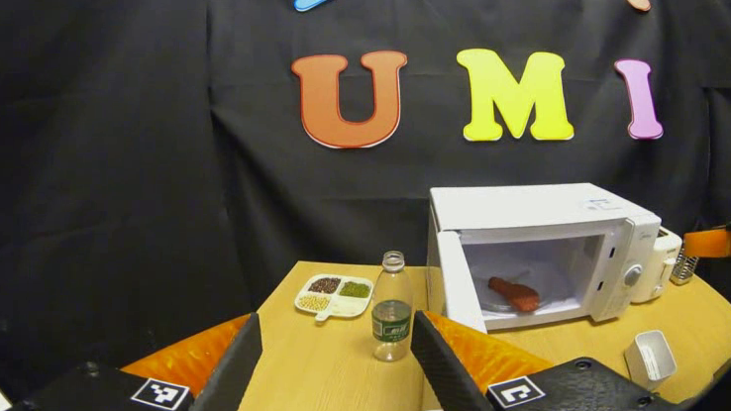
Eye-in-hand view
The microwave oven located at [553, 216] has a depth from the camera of 43.3 centimetres.
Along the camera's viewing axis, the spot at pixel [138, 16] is 50.1 centimetres out.
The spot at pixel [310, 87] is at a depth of 77.4 centimetres.
